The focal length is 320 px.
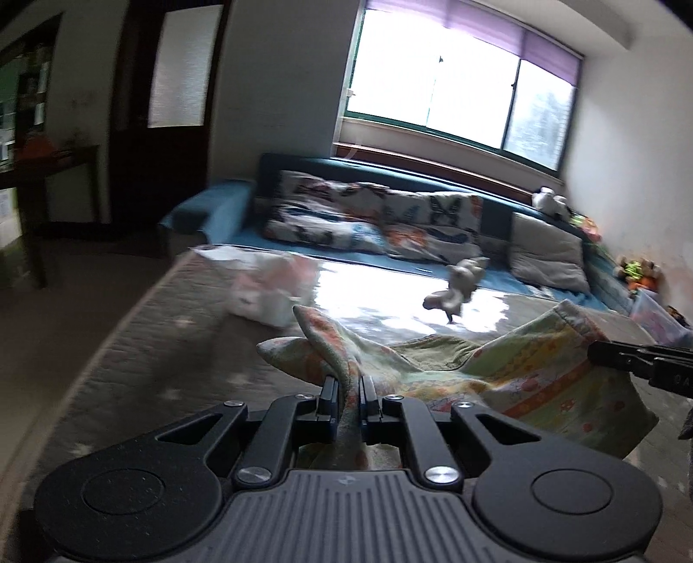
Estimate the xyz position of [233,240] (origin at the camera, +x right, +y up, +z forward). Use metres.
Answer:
(-0.529, 0.294, 1.390)

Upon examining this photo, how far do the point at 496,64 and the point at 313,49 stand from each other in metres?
1.66

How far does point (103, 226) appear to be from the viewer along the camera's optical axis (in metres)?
1.89

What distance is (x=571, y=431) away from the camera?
19.2 cm

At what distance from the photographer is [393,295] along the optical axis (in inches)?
21.15

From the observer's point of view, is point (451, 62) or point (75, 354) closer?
point (75, 354)

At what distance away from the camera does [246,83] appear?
4.945 ft

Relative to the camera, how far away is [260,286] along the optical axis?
391 mm

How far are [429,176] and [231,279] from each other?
1862 mm

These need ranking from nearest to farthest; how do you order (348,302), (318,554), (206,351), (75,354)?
(318,554), (206,351), (348,302), (75,354)

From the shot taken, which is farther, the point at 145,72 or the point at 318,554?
the point at 145,72

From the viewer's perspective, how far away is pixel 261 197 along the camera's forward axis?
1.69 m

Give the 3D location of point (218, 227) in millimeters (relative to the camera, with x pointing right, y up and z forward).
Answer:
(-528, 312, 1201)

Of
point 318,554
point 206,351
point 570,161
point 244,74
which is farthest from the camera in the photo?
point 570,161

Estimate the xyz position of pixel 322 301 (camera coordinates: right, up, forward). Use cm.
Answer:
(-4.0, 0.4, 48.0)

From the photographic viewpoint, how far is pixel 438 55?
197.7cm

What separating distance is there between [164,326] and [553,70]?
3.33 metres

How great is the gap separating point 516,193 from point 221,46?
2.26 meters

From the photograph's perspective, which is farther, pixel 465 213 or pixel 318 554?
pixel 465 213

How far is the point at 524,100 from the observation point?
2.10 m

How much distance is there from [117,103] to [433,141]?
2411mm

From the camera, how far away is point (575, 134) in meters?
2.10

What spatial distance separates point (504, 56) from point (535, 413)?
3041 mm
